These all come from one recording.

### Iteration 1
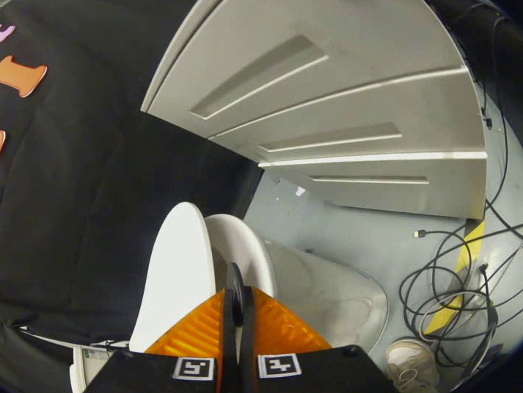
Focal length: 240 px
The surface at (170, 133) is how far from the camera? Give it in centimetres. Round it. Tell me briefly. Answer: I'd estimate 91 centimetres.
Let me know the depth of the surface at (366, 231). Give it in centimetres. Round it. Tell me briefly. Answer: About 59 centimetres.
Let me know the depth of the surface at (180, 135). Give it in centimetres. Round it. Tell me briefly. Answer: Around 94 centimetres.

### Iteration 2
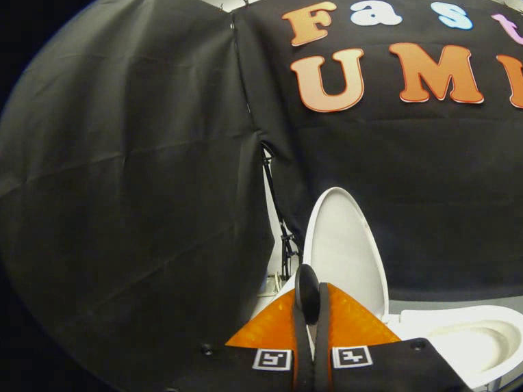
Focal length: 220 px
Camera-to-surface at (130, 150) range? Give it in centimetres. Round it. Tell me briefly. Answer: Somewhere near 60 centimetres.
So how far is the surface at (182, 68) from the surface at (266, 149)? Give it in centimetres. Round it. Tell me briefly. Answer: approx 64 centimetres
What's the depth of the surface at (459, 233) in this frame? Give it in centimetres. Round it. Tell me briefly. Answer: That's 72 centimetres.
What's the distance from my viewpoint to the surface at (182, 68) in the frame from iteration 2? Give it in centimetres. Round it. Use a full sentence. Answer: The camera is 71 centimetres from the surface at (182, 68) in the frame from iteration 2.

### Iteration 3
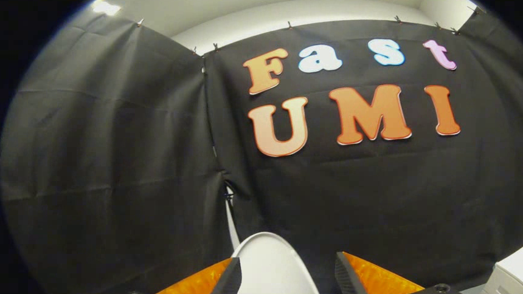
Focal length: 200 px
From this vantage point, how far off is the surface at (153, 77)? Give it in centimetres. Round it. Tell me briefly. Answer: It's about 85 centimetres away.
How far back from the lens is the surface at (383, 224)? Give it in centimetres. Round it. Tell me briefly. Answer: The surface at (383, 224) sits about 78 centimetres away.
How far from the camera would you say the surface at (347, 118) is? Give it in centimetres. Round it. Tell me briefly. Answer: The depth is 90 centimetres.
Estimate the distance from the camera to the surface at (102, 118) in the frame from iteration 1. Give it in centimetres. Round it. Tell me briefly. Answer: Depth: 71 centimetres.

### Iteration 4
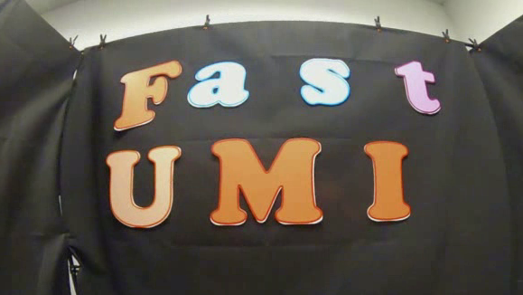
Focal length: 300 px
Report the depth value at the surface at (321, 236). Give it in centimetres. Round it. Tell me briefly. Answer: About 91 centimetres.
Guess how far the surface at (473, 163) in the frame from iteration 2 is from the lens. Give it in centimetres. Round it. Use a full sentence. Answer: The surface at (473, 163) in the frame from iteration 2 sits about 59 centimetres away.
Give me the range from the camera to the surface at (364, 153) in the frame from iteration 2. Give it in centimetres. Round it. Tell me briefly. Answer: I'd estimate 86 centimetres.
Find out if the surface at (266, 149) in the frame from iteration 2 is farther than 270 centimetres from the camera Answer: nope
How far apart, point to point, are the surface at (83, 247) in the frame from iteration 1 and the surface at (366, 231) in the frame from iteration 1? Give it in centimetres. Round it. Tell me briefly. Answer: 106 centimetres or so.
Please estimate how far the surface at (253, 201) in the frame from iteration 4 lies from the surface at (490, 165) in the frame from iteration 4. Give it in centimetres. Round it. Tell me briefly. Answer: I get 95 centimetres.
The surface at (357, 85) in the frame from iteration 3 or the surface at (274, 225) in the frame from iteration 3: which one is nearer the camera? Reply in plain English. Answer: Looks like the surface at (357, 85) in the frame from iteration 3.
